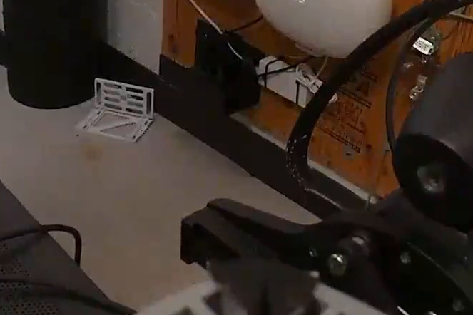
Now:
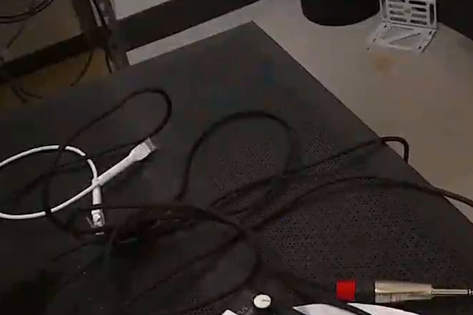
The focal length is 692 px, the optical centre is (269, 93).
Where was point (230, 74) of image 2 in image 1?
out of view
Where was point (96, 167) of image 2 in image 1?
out of view
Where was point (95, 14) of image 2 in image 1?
out of view
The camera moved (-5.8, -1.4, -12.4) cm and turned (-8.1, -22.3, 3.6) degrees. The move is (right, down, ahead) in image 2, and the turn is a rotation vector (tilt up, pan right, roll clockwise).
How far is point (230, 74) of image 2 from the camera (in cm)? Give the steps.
Same point in image 1: out of view, so can't triangulate
Estimated depth ≈ 68.2 cm
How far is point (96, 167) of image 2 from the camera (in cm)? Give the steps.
Same point in image 1: out of view, so can't triangulate
Estimated depth ≈ 59.0 cm
